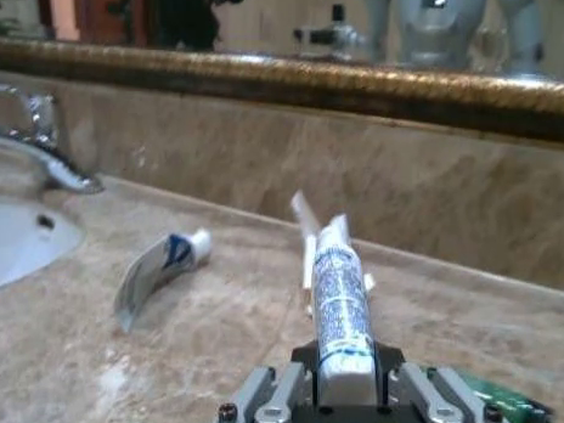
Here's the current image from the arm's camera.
Input: Along the camera's optical axis, how much farther is the point at (11,247) than the point at (488,350) (cm)?
Output: 37.3 centimeters.
Input: Is the point at (161,198) more in the foreground than the point at (251,229)? Write 1 for yes and 0 for no.
Output: 0
Input: The point at (381,92) is how far from the camera (cm)?
Output: 49.2 centimeters.
Input: Report the depth value at the point at (27,197). (Unit: cm)
Output: 71.5 centimeters.
Input: Tell me how far into the scene the point at (35,156) sits, measured from the camera. (Unit: cm)
Output: 67.9 centimeters.
